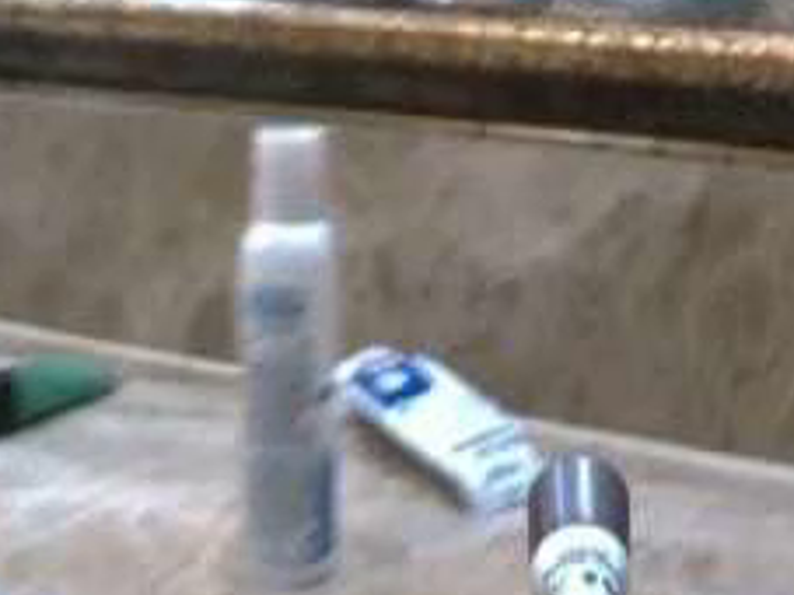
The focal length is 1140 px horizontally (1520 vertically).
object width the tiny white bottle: 37 mm
